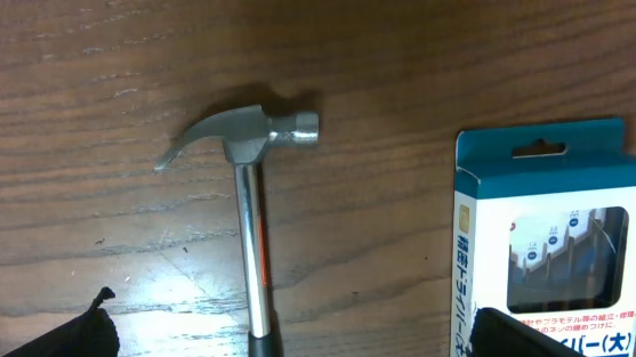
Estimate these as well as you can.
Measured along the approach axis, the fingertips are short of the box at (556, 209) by 63 millimetres.
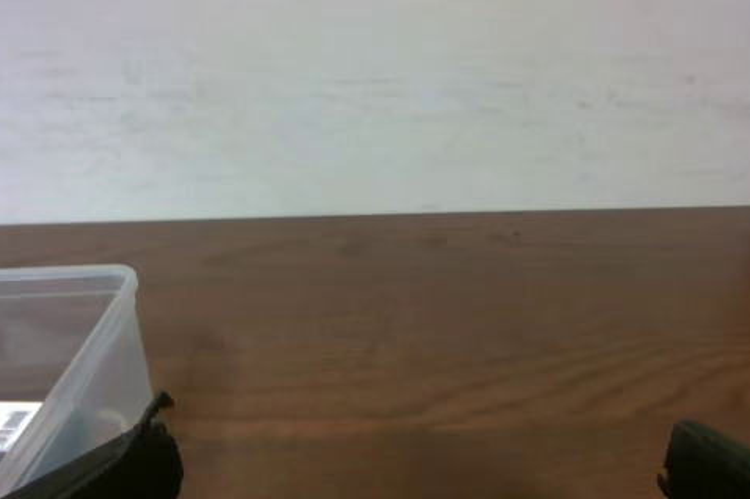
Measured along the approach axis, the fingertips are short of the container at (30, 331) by 197 millimetres.
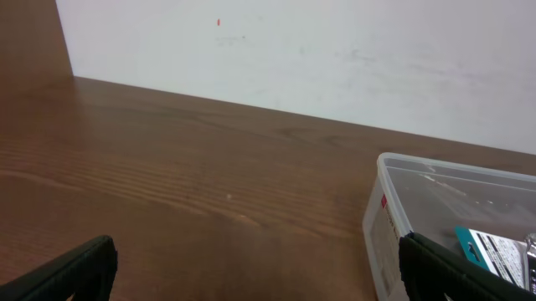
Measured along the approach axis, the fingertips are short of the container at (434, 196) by 195 millimetres.
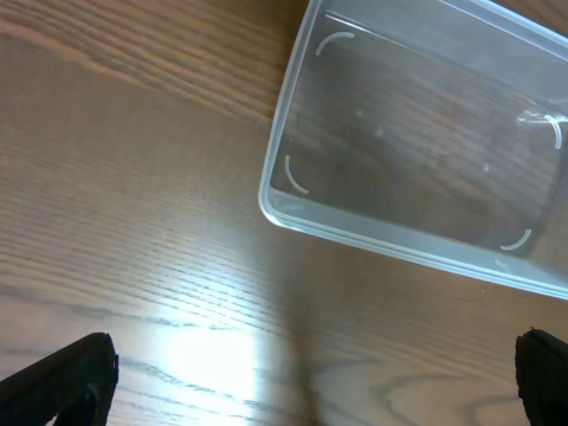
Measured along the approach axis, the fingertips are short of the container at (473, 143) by 306 millimetres.
